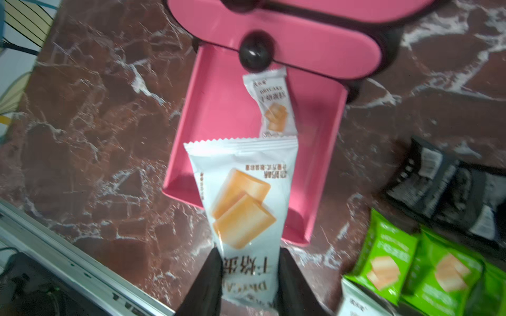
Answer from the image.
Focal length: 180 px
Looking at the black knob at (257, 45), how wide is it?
2.8 centimeters
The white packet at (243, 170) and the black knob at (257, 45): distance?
10.2 centimeters
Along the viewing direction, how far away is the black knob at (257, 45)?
13.8 centimeters
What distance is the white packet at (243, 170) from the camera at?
8.6 centimeters
